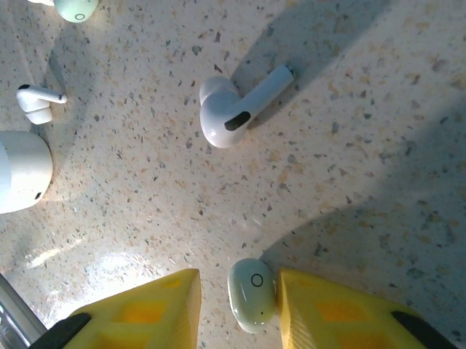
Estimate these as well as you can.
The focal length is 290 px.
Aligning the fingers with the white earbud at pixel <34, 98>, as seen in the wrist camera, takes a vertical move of 4.3 centimetres up.
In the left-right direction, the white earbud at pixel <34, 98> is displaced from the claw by 11.1 centimetres to the left.
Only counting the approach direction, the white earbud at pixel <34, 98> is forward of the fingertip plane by 8.8 centimetres.
